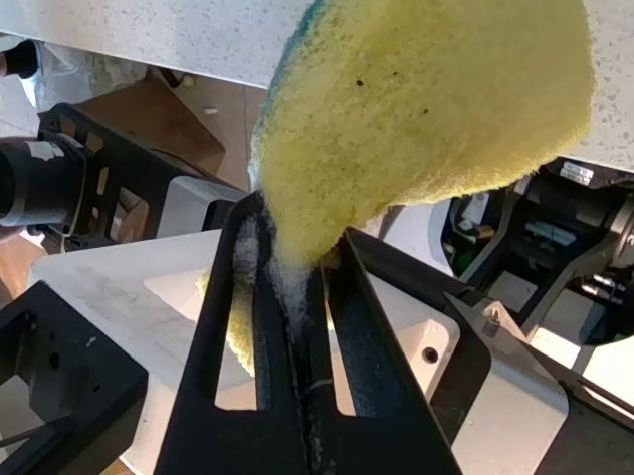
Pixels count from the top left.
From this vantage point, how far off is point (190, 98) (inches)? Somewhere near 71.4 in.
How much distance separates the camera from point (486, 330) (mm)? Roughly 473 mm.
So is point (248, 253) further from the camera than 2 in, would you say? Yes.
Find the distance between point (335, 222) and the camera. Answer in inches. Looks like 5.1 in.
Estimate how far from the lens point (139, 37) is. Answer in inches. It's about 20.5 in away.
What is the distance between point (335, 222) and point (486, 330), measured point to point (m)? About 0.368 m.
